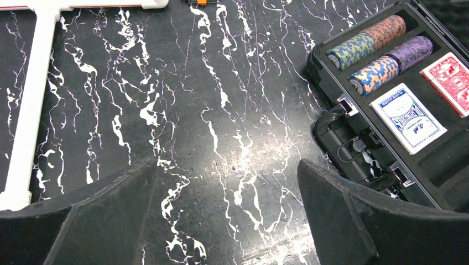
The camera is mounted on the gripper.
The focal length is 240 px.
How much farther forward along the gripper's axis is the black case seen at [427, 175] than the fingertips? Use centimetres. The black case seen at [427, 175] is 9.2 centimetres ahead.
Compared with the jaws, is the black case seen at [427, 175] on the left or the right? Right for the black case seen at [427, 175].
